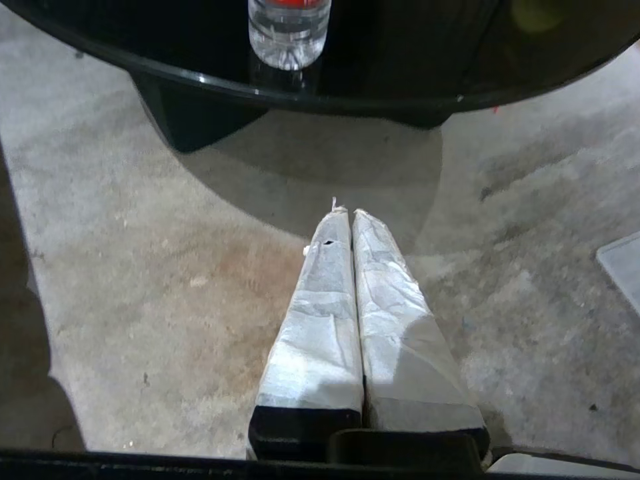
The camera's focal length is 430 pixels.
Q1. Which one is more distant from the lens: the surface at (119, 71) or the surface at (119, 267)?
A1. The surface at (119, 71).

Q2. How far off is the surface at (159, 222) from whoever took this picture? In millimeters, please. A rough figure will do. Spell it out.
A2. Seven hundred fifty-five millimetres.

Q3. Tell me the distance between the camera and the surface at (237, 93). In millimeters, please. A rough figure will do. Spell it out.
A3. Three hundred forty-eight millimetres.

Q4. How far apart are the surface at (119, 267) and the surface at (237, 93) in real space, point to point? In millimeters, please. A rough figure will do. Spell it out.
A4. Four hundred seventy-eight millimetres.

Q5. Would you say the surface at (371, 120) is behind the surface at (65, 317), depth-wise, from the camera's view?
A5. Yes.

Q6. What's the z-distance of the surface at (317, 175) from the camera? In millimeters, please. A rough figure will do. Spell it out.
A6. Eight hundred forty-three millimetres.

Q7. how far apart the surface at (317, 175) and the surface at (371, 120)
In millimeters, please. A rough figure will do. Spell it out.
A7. One hundred ninety-one millimetres.

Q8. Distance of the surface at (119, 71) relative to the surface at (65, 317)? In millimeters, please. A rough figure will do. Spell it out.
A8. Five hundred thirty millimetres.

